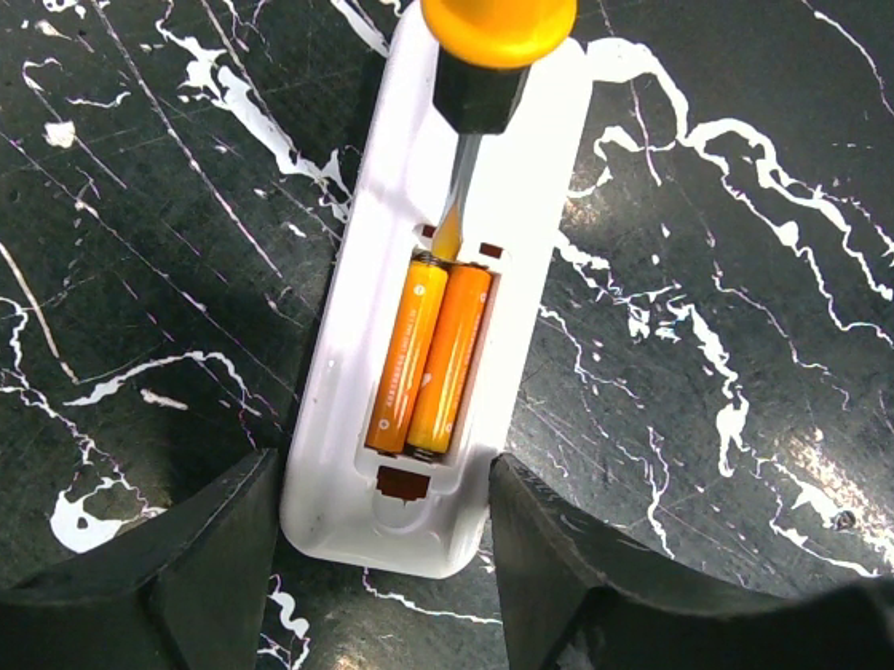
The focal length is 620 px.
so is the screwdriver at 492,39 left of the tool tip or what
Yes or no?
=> no
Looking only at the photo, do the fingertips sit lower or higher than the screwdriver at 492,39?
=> lower
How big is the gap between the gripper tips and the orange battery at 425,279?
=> 4.6 centimetres
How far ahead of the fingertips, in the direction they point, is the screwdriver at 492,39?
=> 0.6 centimetres
